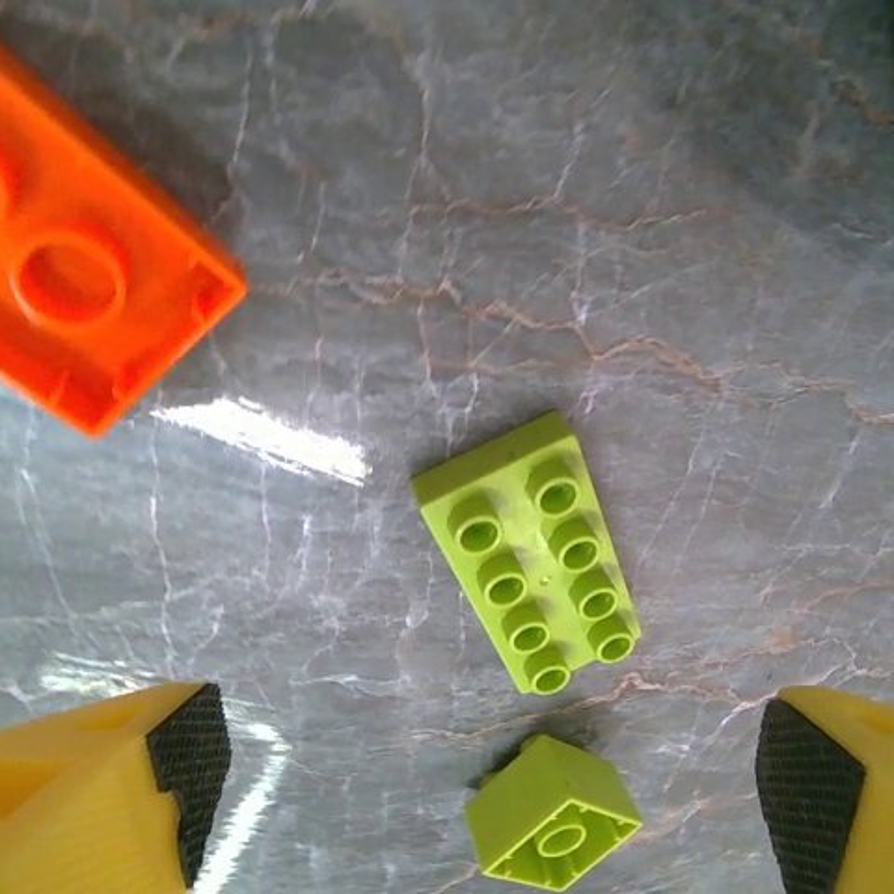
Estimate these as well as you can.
Input: After a quarter turn clockwise, is the long green brick near (526, 552) below or above the big orange brick near (45, 233)?
Output: below
Input: Suppose a person claims the big orange brick near (45, 233) is farther from the lens than the long green brick near (526, 552). Is that person wrong or right?
Output: wrong
Input: For an observer way out past the long green brick near (526, 552) and the big orange brick near (45, 233), facing the camera, which would be the foreground object, the long green brick near (526, 552) or the big orange brick near (45, 233)?
Output: the long green brick
Input: Sideways bump of the big orange brick near (45, 233) with the gripper: trailing edge is right or left, camera view?
Output: right
